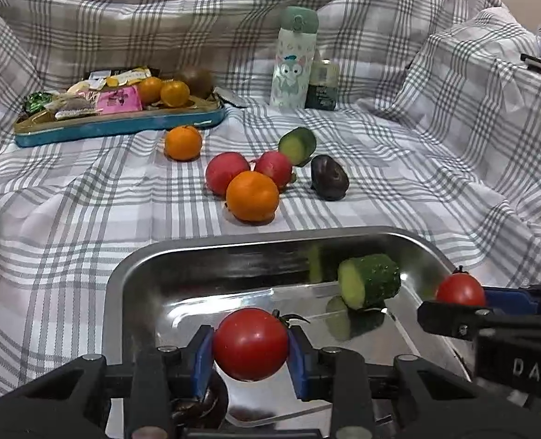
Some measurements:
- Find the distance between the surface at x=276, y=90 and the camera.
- 57.2 cm.
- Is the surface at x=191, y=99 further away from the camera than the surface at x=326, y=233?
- Yes.
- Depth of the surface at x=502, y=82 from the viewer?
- 37.3 cm.
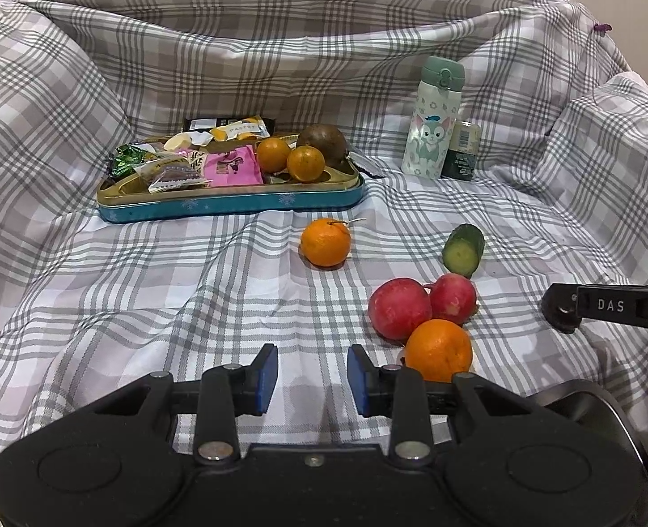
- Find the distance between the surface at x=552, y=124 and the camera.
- 44.0 cm.
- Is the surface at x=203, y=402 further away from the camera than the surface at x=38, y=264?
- No.
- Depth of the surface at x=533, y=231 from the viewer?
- 37.6 cm.
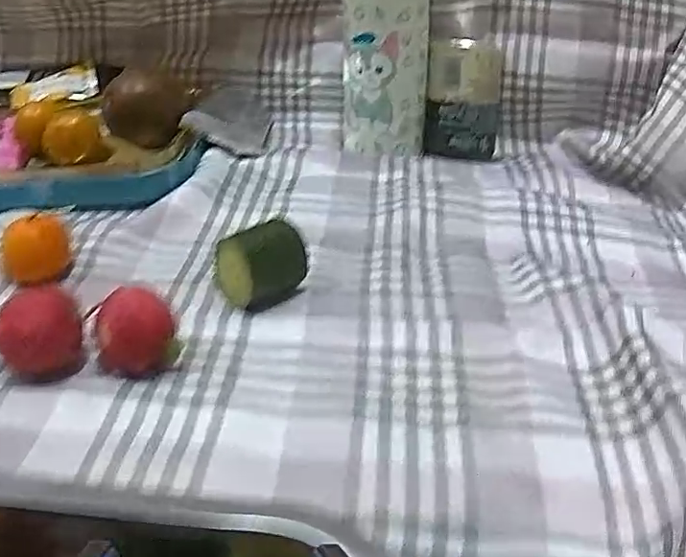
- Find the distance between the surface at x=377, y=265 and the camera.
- 38.7 cm.
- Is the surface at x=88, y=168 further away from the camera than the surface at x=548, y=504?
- Yes.
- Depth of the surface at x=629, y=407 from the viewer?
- 28.4 cm.
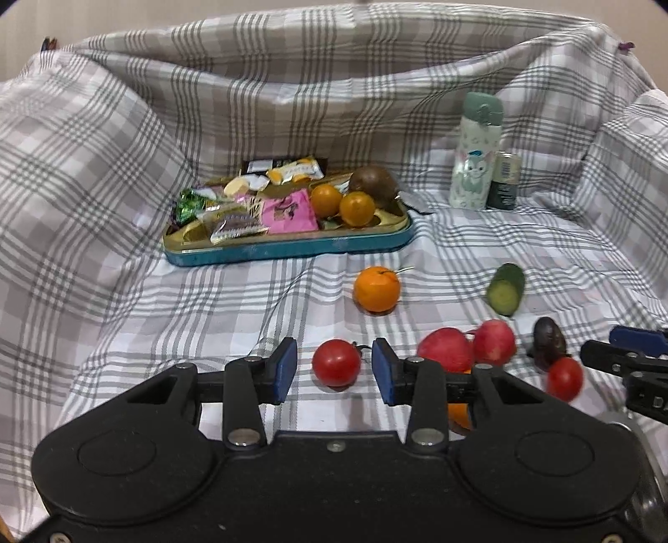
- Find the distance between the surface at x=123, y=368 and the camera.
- 20.8 cm.
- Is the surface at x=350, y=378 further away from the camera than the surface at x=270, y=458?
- Yes.
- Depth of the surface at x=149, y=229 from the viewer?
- 34.7 cm.
